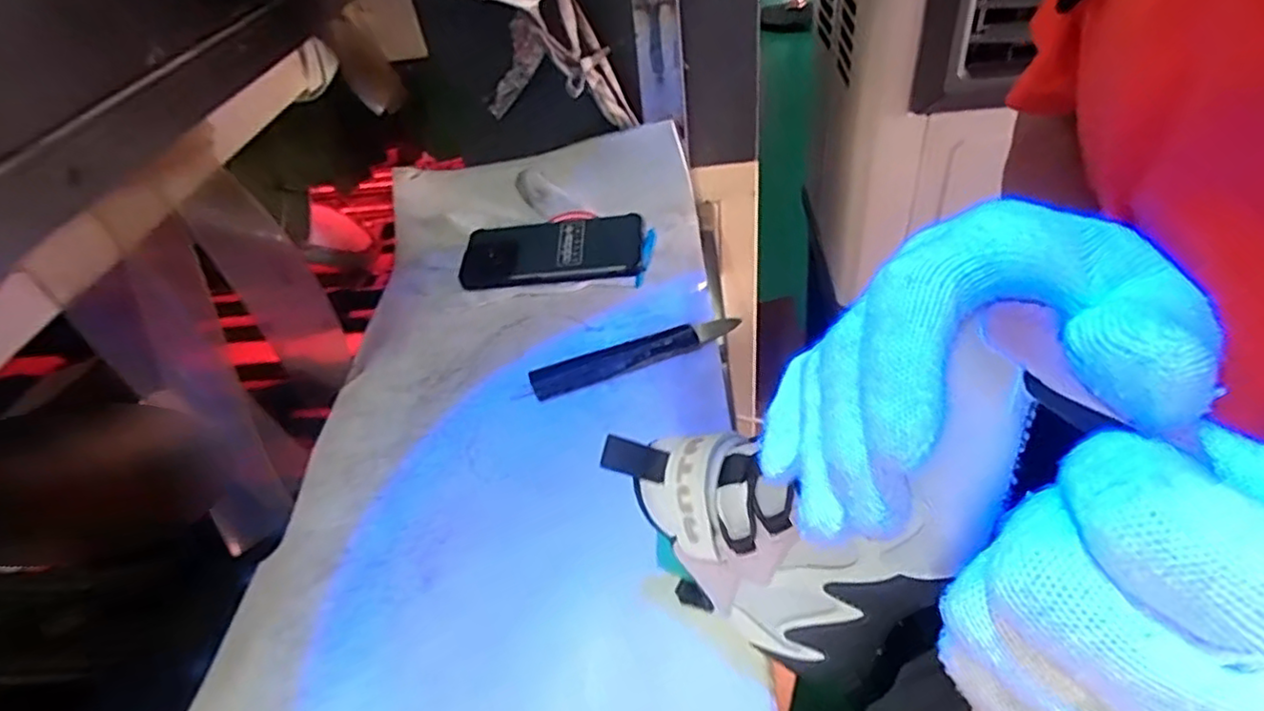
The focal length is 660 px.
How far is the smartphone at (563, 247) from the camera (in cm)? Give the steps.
Edge pixels: (461, 260), (645, 244)
Actual size across the view ≈ 17.0 cm
Size in the image = sqrt((645 - 461)^2 + (260 - 244)^2) = 185 px
Depth = focal length * actual size / size in the image = 660 * 17.0 / 185 = 60.6 cm
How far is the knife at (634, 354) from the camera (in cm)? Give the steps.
Edge pixels: (531, 388), (739, 319)
Actual size across the view ≈ 16.8 cm
Size in the image = sqrt((739 - 531)^2 + (388 - 319)^2) = 219 px
Depth = focal length * actual size / size in the image = 660 * 16.8 / 219 = 50.6 cm
